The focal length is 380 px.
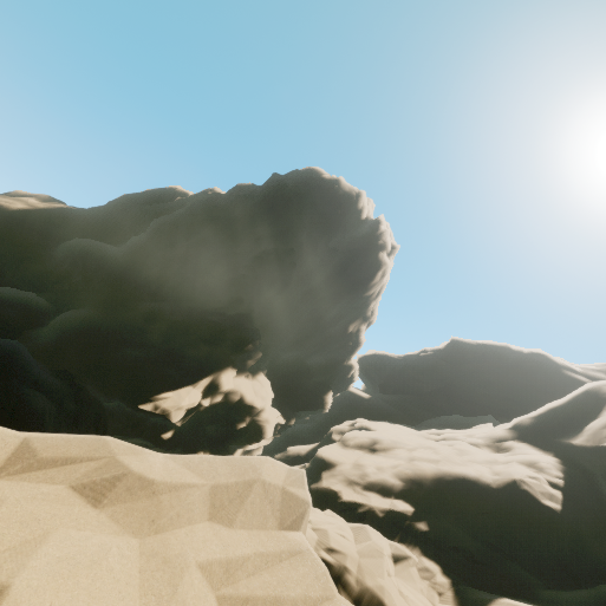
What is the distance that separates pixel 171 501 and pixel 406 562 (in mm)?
18723

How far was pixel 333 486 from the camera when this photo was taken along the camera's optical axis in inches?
839

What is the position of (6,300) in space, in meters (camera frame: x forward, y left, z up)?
(21.19, 17.43, 0.17)

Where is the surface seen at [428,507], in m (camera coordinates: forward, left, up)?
(21.06, -6.60, -10.83)

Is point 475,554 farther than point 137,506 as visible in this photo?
Yes

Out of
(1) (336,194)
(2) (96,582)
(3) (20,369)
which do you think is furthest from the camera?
(1) (336,194)

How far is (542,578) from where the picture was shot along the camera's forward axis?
1803cm

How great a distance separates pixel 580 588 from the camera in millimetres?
17954

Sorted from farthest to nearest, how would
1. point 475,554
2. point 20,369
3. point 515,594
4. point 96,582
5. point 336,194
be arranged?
point 336,194, point 475,554, point 515,594, point 20,369, point 96,582

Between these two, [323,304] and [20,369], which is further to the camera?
[323,304]

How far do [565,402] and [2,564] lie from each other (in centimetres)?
3573

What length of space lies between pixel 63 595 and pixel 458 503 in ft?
79.4

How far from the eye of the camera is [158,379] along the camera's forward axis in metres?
18.6

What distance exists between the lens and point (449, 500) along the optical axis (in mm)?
21765

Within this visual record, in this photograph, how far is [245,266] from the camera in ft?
86.2

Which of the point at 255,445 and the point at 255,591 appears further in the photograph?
the point at 255,445

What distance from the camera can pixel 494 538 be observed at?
1939 cm

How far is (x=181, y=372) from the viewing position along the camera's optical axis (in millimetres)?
19939

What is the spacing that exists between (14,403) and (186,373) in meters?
8.00

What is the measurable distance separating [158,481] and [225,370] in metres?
20.1

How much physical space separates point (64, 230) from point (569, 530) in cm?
3994

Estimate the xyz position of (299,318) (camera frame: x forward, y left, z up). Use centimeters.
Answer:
(3258, 38, -124)

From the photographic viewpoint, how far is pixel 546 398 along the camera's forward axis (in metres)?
49.1
